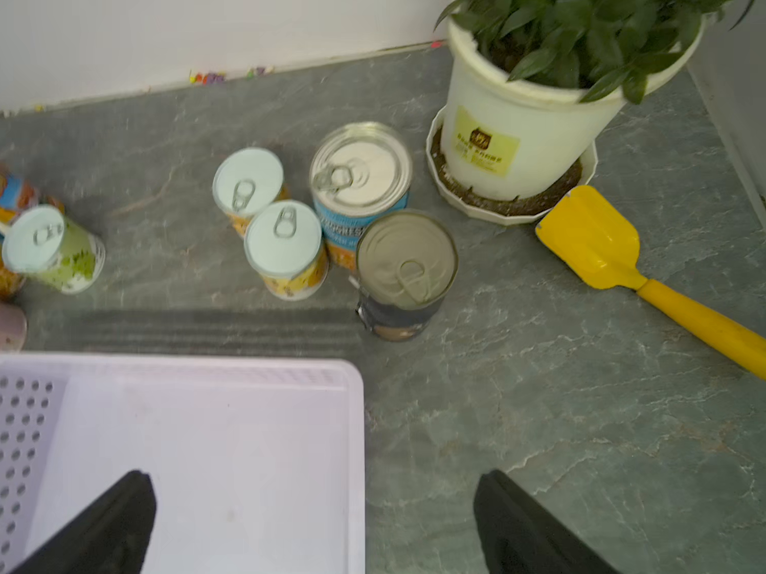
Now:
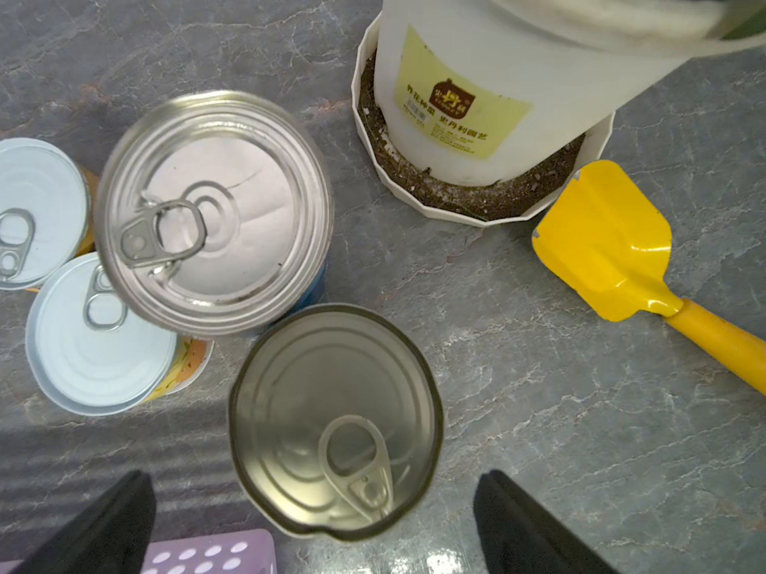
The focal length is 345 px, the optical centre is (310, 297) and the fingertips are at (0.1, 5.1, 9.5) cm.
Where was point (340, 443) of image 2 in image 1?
[406, 269]
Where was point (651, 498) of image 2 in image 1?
[626, 413]
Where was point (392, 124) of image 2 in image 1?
[450, 161]
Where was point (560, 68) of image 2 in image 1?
[527, 119]
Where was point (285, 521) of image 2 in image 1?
[378, 296]
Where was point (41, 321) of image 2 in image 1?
[252, 232]
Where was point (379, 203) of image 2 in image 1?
[438, 206]
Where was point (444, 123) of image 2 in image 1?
[477, 153]
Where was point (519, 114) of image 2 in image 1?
[515, 144]
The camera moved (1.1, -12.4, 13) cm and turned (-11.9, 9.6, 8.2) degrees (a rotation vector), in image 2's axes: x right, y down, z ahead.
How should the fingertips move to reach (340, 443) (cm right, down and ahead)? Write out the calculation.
Match in image 1: (406, 269)
Lens distortion: small
Without the rotation = (406, 269) rotated by (11.9, -9.6, -8.2) degrees = (339, 187)
Parallax in y = 187 - 443 = -256 px
Pixels from centre = 187 - 297 = -110 px
Depth = (focal length × move down - pixels from centre × move ahead) / parallax = (345 × (-12.4) - (-110) × 13) / (-256) = (-4278 - (-1430)) / (-256) = -2848 / (-256) = 11.1 cm
Right of the camera ≈ 1.0 cm
Down from the camera ≈ 4.4 cm
Offset = (right, down, depth) - fingertips = (1.0, 4.4, 11.1) - (0.1, 5.1, 9.5) = (0.9, -0.7, 1.6) cm
Would closing now pinch that exact spot? no
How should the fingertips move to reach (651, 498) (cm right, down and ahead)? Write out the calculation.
Match in image 1: (626, 413)
Lens distortion: small
Without the rotation = (626, 413) rotated by (11.9, -9.6, -8.2) degrees = (532, 293)
Parallax in y = 293 - 498 = -205 px
Pixels from centre = 293 - 297 = -4 px
Depth = (focal length × move down - pixels from centre × move ahead) / parallax = (345 × (-12.4) - (-4) × 13) / (-205) = (-4278 - (-52)) / (-205) = -4226 / (-205) = 20.6 cm
Right of the camera ≈ 20.4 cm
Down from the camera ≈ 11.3 cm
Offset = (right, down, depth) - fingertips = (20.4, 11.3, 20.6) - (0.1, 5.1, 9.5) = (20.3, 6.2, 11.1) cm
Would closing now pinch that exact spot? no
